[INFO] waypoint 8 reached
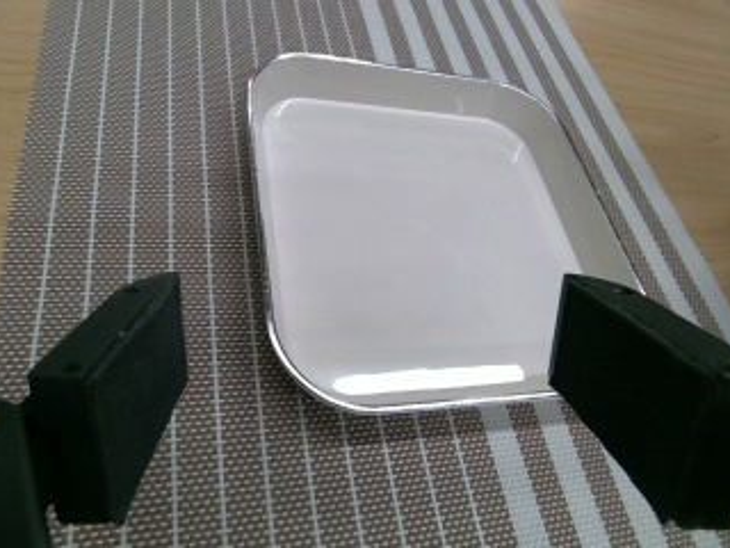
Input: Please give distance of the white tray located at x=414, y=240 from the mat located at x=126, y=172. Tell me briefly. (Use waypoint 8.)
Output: ~112 millimeters
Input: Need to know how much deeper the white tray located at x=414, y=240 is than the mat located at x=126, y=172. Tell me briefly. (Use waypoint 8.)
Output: by 29 millimeters
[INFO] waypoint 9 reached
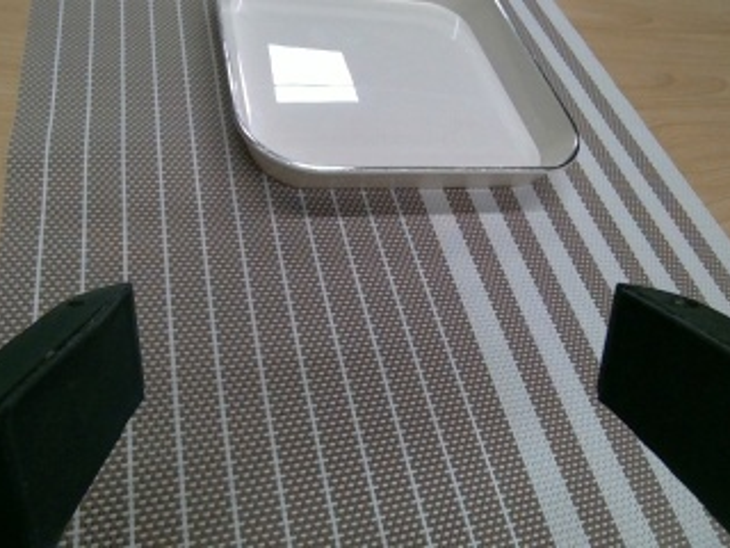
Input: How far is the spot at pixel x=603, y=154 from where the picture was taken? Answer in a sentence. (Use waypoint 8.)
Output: I'd say 275 millimeters.
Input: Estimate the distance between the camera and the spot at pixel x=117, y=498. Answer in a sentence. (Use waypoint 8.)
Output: Its depth is about 66 millimeters.
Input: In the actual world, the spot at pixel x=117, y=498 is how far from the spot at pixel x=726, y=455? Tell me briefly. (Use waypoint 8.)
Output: Somewhere around 83 millimeters.
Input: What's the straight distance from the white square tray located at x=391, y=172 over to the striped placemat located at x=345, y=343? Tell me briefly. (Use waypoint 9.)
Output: About 67 millimeters apart.
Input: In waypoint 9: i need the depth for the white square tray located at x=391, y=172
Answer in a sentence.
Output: It's roughly 185 millimeters from the lens.
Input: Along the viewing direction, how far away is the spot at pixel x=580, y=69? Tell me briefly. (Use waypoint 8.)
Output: 312 millimeters, roughly.
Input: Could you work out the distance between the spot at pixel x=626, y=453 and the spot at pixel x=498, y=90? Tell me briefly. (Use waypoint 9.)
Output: approx 179 millimeters
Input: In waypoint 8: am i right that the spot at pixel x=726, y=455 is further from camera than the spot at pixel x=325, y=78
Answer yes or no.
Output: no
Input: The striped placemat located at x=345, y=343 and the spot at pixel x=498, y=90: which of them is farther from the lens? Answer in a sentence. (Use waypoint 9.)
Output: The spot at pixel x=498, y=90 sits farther back.
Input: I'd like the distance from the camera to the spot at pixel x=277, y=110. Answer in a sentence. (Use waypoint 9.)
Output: It's about 208 millimeters away.
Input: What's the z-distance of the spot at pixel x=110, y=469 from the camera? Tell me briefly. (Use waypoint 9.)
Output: Close to 123 millimeters.
